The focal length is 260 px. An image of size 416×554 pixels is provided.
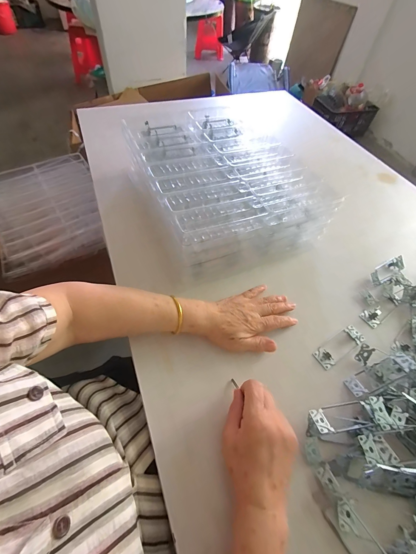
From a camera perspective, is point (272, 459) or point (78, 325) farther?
point (78, 325)

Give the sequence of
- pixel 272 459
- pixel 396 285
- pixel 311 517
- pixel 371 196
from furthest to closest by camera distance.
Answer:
pixel 371 196
pixel 396 285
pixel 311 517
pixel 272 459

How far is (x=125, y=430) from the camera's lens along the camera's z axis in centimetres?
39.7

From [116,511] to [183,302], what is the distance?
26.6 cm

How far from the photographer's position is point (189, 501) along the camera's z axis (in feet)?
1.173

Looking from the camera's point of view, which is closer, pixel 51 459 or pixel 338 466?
pixel 51 459

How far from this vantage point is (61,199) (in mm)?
823

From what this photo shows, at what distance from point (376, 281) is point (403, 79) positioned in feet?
7.592

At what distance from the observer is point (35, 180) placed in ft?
2.871

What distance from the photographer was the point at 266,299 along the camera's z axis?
0.498 m

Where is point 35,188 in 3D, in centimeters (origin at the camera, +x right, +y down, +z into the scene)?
(-57.8, -29.9, 84.7)

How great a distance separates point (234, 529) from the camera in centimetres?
30.6

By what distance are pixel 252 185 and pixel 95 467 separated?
1.658 ft

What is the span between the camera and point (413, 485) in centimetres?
36.3

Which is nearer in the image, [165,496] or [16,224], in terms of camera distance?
[165,496]

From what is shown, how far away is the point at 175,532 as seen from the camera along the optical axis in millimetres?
337

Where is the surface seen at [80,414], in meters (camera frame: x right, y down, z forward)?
(-0.129, 0.138, 0.268)

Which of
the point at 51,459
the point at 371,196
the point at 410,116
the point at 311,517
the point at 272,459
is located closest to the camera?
the point at 51,459

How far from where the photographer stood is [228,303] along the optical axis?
1.547 ft

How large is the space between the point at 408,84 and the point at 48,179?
2564mm

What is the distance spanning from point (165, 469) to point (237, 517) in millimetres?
114

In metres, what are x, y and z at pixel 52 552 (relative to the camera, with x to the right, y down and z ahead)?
(-0.111, 0.196, 0.196)

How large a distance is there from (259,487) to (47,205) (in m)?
0.890
